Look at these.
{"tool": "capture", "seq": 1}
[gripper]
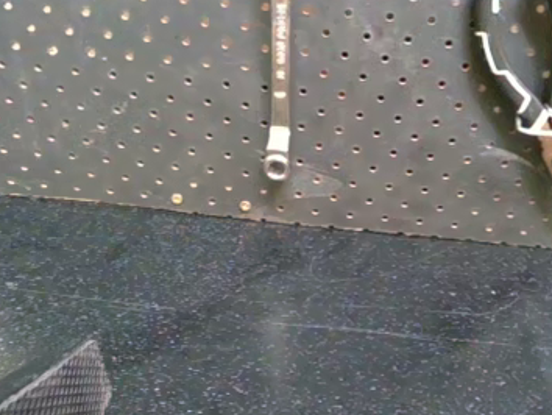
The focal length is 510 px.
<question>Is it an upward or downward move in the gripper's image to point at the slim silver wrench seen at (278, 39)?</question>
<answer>up</answer>
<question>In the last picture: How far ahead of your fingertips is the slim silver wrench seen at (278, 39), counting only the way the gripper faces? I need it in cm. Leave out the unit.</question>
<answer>25.1</answer>
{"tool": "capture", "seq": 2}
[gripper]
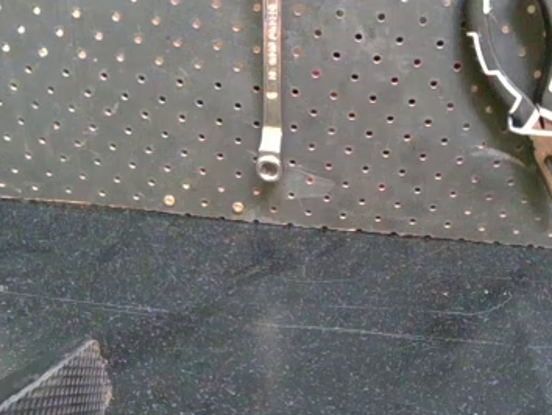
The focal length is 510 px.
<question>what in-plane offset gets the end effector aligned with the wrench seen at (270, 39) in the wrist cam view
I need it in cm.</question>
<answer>5.8 left, then 1.2 up</answer>
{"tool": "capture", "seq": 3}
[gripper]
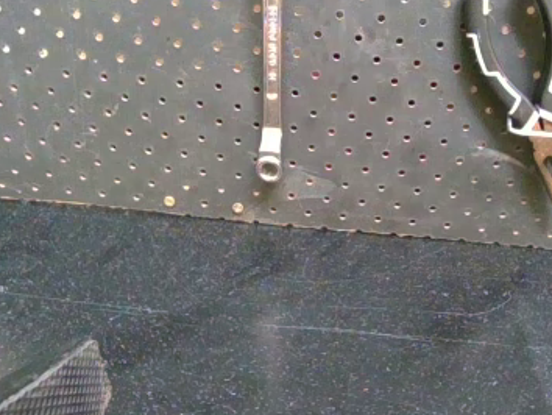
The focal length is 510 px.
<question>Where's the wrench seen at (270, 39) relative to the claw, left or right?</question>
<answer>left</answer>
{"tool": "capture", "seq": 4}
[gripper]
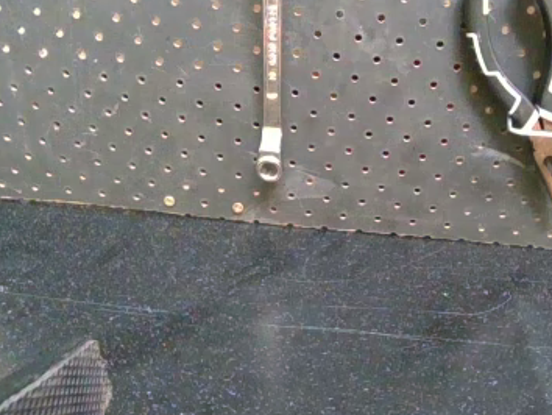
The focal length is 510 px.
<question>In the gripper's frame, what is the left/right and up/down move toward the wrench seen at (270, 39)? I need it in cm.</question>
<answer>5.8 left, then 1.2 up</answer>
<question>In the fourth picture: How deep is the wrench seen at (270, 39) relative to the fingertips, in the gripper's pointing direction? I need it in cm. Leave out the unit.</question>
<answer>25.0</answer>
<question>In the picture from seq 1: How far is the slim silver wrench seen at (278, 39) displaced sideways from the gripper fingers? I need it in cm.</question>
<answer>5.3 left</answer>
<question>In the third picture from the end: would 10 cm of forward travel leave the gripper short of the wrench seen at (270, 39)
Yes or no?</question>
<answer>Yes</answer>
